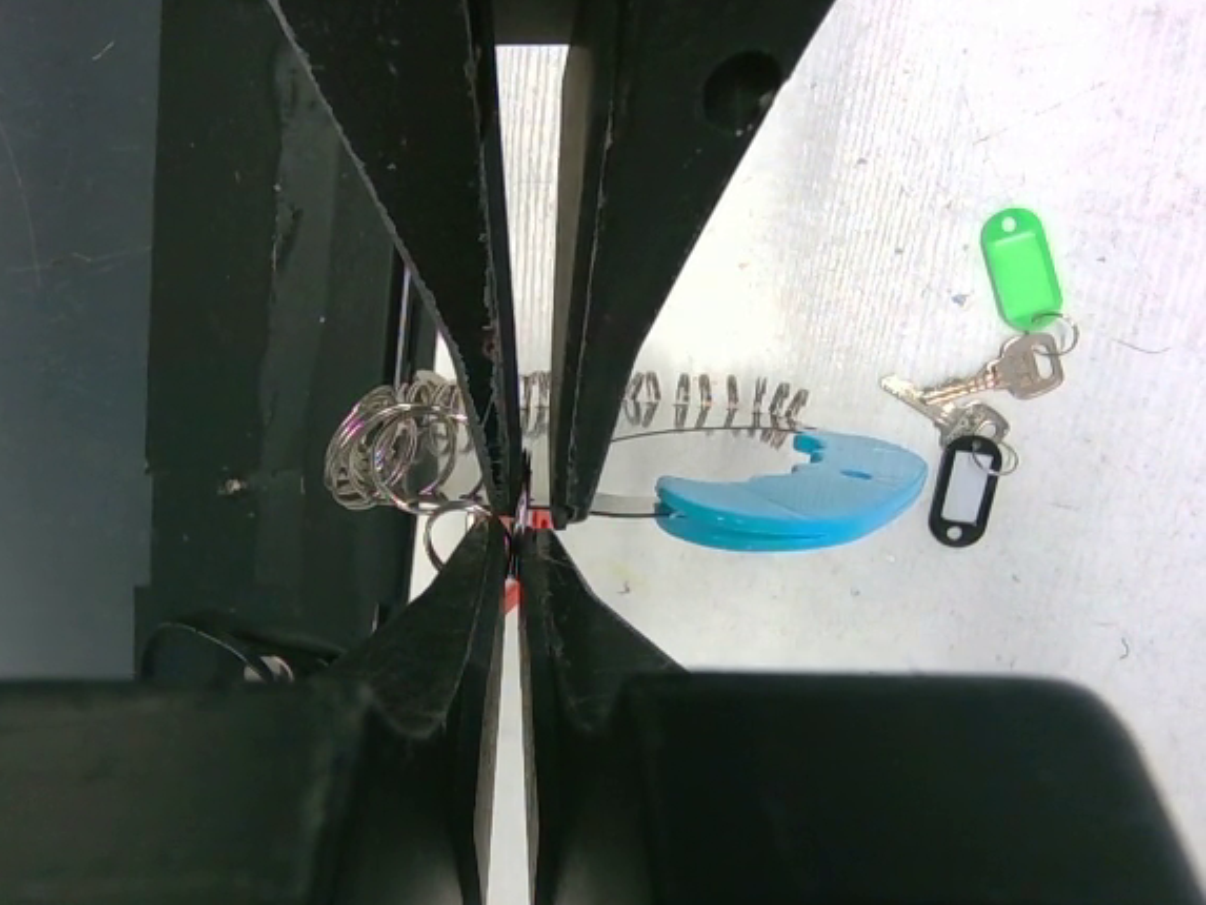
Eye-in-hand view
At its longest, the green tag at pixel (1026, 285) measures roughly 1.9 in.
Relative to the camera, the green tag at pixel (1026, 285) sits at a depth of 12.8 in.
